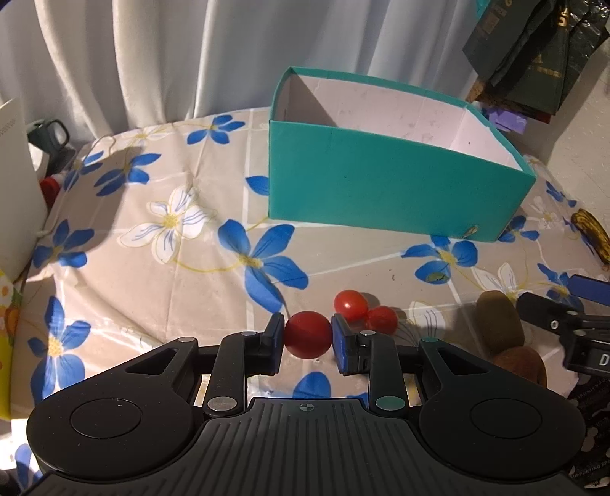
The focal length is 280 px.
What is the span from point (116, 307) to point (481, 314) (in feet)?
1.079

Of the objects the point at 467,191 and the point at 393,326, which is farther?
the point at 467,191

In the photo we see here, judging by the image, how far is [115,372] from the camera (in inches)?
2.52

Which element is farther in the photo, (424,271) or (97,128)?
(97,128)

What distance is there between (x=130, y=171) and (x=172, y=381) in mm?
370

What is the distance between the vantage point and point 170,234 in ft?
0.892

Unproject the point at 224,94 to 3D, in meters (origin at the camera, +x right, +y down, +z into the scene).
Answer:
(-0.142, -0.278, 0.434)

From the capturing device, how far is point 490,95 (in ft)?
1.384

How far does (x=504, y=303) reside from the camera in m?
0.213

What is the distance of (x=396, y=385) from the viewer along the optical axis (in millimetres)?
68

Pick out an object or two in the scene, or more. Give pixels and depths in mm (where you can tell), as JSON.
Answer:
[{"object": "teal box", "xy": [388, 190], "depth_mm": 259}, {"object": "yellow carton", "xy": [7, 336]}, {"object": "kiwi", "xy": [500, 324], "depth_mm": 199}, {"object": "red cherry tomato", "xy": [308, 339], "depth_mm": 130}, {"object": "reddish-brown fruit", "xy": [520, 366], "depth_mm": 154}]

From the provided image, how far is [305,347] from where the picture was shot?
0.429 ft

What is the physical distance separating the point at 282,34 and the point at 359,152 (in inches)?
13.54

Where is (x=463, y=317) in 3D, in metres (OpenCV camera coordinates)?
(0.152, 0.062, 0.239)

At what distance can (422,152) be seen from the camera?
0.223 m

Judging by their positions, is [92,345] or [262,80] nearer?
[92,345]

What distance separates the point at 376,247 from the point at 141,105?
1.437 feet

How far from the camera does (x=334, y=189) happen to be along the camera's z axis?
263 millimetres
